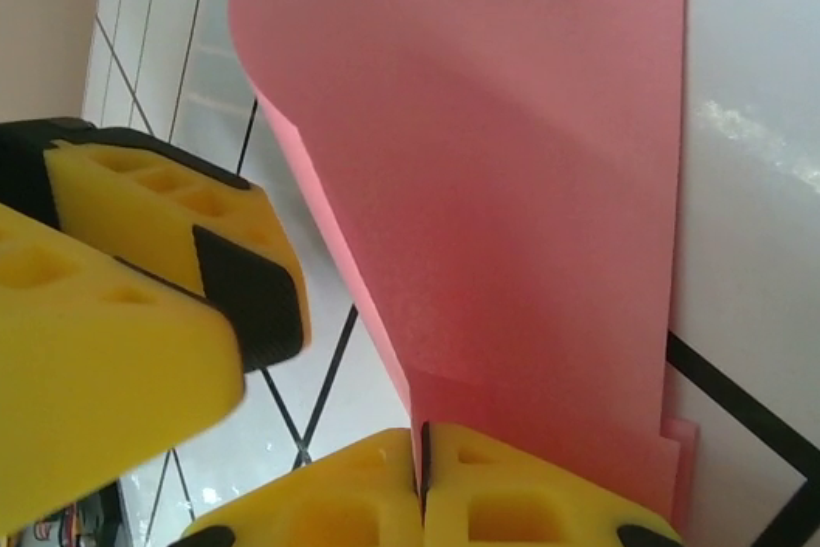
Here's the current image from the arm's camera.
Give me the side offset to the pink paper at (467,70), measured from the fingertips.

0.009 m to the right, approximately.

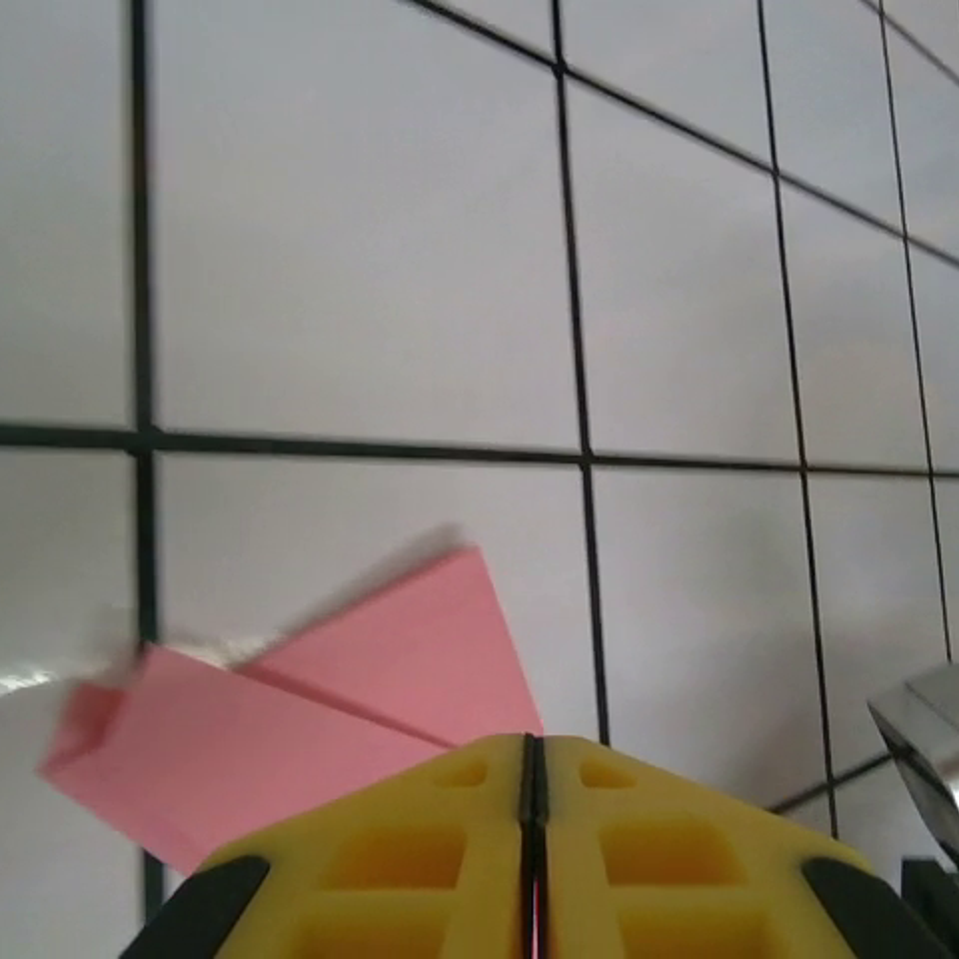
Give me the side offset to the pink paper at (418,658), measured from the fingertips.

0.022 m to the left, approximately.

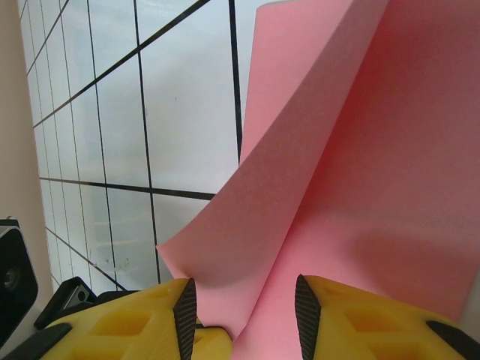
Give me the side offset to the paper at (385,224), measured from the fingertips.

0.044 m to the right, approximately.

